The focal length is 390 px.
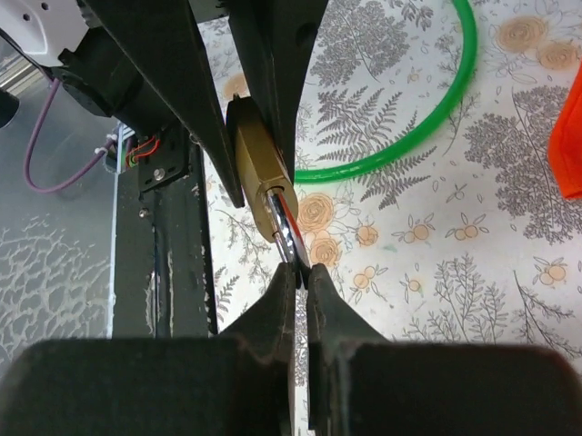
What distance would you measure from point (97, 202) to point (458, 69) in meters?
0.445

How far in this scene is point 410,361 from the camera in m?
0.033

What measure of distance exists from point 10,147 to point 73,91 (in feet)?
1.259

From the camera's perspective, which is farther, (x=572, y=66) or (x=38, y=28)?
(x=38, y=28)

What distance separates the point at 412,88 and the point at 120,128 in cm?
40.3

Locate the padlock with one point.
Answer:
(250, 150)

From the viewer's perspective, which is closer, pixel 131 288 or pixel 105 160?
pixel 131 288

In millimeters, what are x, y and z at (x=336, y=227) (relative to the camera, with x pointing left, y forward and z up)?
(-39, 342, -8)

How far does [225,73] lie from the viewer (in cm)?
50.1

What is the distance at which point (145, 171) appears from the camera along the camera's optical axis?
48.1cm

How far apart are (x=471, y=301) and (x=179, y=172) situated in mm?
331

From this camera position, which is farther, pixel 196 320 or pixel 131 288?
pixel 131 288

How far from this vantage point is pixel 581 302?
24.0cm

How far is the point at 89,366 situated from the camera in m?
0.034

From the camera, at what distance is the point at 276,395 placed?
53mm

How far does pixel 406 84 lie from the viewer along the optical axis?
0.366 meters

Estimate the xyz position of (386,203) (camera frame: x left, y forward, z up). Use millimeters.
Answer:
(-80, 329, 12)

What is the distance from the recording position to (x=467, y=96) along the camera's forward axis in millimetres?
333
